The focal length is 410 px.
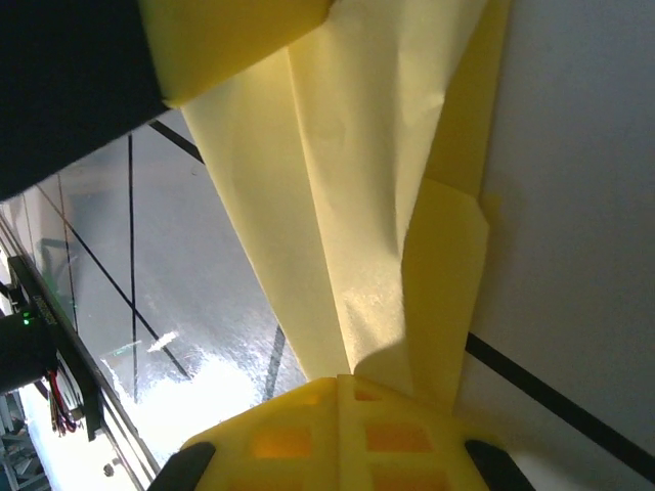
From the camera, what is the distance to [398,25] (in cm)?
6.8

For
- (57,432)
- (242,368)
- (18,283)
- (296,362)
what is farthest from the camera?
(18,283)

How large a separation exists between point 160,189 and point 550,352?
0.446 feet

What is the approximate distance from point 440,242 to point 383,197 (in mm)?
14

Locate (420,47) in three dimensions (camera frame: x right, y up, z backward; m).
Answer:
(0.015, 0.033, -0.066)

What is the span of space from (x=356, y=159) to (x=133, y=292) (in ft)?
0.518

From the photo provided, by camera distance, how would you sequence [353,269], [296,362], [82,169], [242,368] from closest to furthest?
[353,269], [296,362], [242,368], [82,169]

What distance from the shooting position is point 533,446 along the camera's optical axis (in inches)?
2.83

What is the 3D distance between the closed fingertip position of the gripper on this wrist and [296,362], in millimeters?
26

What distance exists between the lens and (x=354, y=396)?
7.9cm

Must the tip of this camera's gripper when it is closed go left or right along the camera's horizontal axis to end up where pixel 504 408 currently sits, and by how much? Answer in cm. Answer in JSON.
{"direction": "right", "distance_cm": 3.1}

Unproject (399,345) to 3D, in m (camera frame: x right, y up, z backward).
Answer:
(0.015, -0.020, -0.085)

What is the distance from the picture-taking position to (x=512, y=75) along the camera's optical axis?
0.060m

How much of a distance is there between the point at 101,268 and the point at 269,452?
0.192 m

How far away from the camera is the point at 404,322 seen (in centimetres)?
8.3

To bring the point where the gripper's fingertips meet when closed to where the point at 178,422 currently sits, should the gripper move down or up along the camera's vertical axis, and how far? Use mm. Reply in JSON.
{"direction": "down", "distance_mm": 50}

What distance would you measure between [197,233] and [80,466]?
444 millimetres

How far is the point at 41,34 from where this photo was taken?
0.174 ft

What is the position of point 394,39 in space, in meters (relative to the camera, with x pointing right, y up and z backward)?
(0.012, 0.036, -0.069)

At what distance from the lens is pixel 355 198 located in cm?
8.3

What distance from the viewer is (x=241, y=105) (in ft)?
0.340

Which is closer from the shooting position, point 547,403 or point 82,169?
point 547,403

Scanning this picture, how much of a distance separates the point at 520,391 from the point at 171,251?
130 mm

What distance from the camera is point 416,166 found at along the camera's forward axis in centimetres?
7.3

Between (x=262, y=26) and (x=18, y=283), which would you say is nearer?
(x=262, y=26)

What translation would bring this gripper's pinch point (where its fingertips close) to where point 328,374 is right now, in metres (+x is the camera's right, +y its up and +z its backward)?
(-0.002, 0.002, -0.013)

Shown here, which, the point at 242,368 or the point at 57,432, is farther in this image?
the point at 57,432
